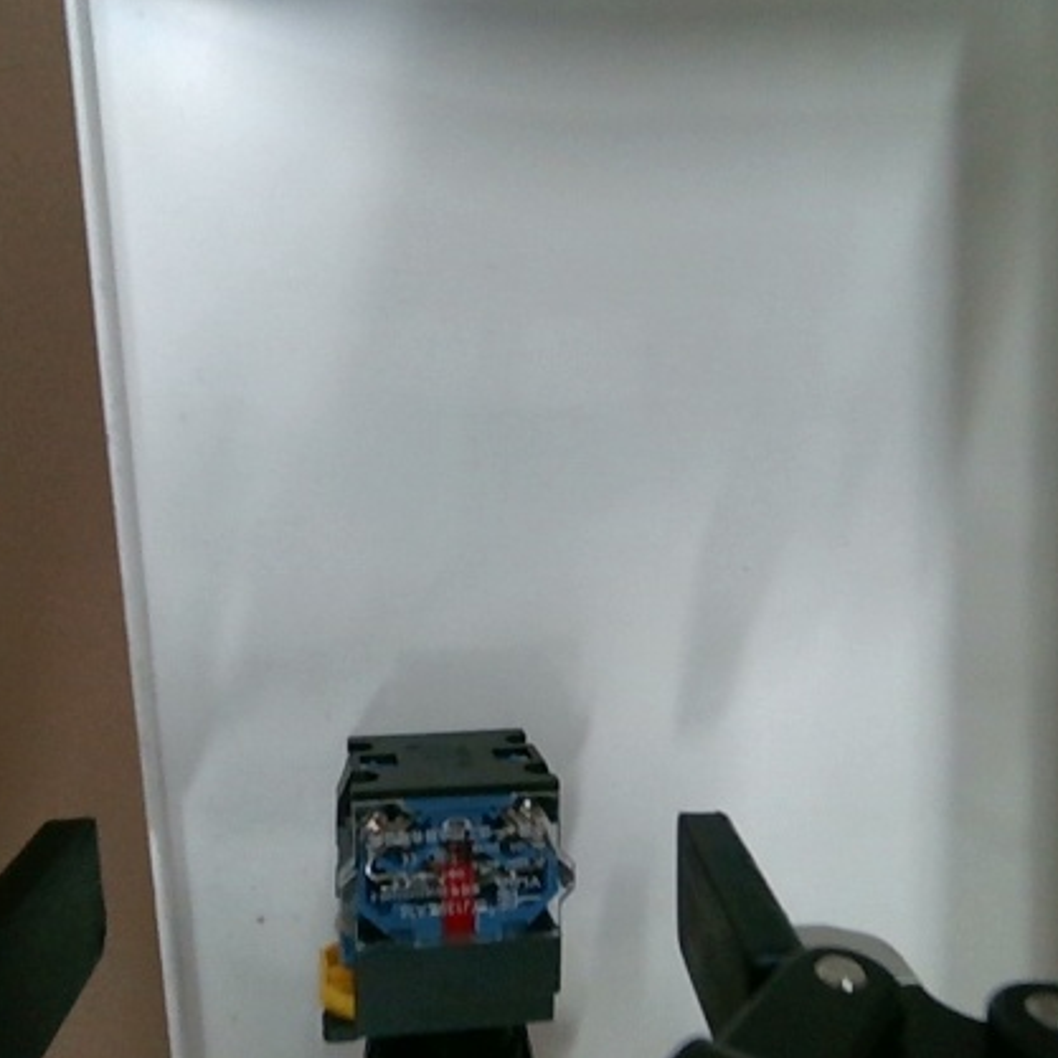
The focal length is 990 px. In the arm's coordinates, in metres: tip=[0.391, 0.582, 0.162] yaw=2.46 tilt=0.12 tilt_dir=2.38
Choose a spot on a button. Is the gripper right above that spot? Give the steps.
Button: pixel (447, 879)
Spot straight below the gripper: (387, 833)
Offset right in the picture ≈ 0.009 m
Offset up in the picture ≈ -0.003 m
Picture right, in the arm's axes = (cos(yaw), sin(yaw)) = (cos(2.46), sin(2.46)) = (-0.777, 0.630)
Picture up, in the arm's axes = (-sin(yaw), cos(yaw)) = (-0.630, -0.777)
Move = offset right × picture right + offset up × picture up = 0.009 × (-0.777, 0.630) + (-0.003) × (-0.630, -0.777) = (-0.005, 0.008) m
New position = tip + move = (0.391, 0.582) + (-0.005, 0.008) = (0.386, 0.590) m
Distance to move = √((-0.005)² + 0.008²) = 0.009 m
Lined up (within 0.02 m)? 0.009 < 0.02, so yes
